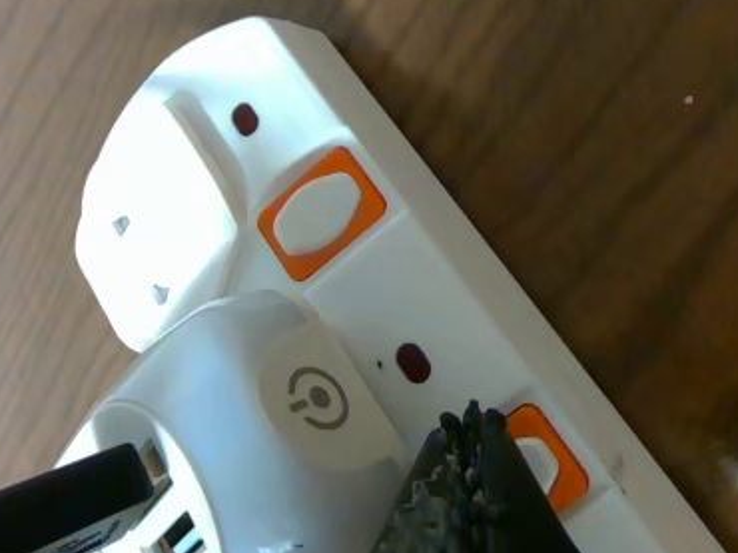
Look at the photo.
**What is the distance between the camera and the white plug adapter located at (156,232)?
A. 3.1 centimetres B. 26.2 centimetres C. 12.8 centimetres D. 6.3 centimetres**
C.

